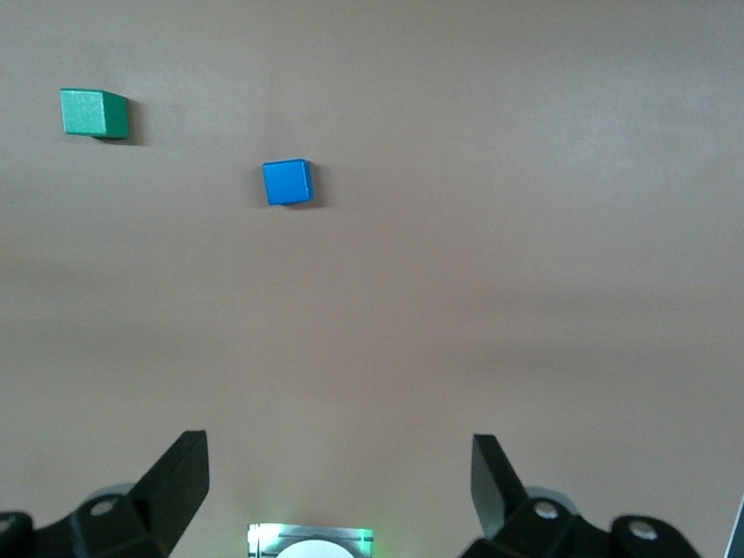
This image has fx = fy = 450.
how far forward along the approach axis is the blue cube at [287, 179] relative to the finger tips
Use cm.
38.7 cm or so.
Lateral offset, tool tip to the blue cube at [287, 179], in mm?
Looks like 89 mm left.
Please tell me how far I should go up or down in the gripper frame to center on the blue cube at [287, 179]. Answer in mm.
Move 136 mm up.
